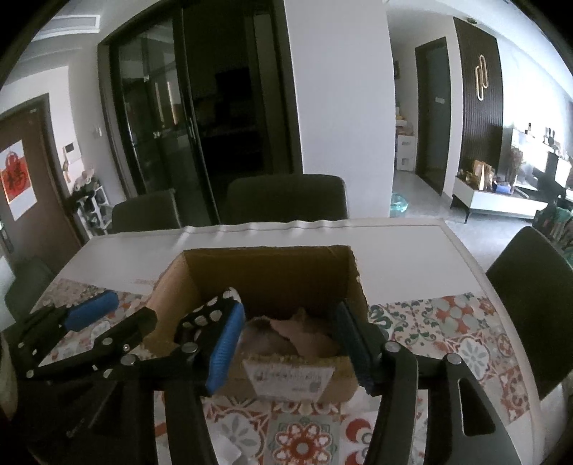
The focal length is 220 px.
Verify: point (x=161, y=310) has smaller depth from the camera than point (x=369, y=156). yep
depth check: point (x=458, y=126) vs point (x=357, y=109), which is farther point (x=458, y=126)
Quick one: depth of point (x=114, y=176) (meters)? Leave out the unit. 1.43
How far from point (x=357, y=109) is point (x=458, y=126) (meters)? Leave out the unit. 1.60
